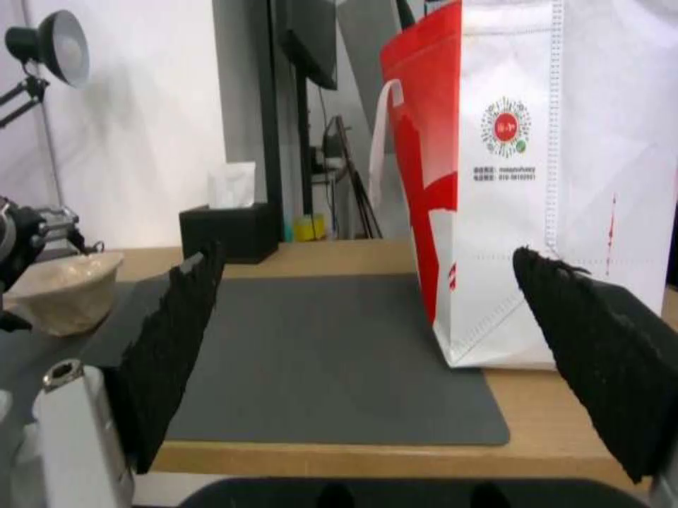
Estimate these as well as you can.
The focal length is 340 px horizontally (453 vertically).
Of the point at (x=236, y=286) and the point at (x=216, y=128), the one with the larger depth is the point at (x=216, y=128).
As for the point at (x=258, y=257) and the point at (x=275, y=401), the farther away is the point at (x=258, y=257).
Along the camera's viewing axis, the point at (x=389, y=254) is 809 mm out.
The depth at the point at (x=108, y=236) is 1036 mm.
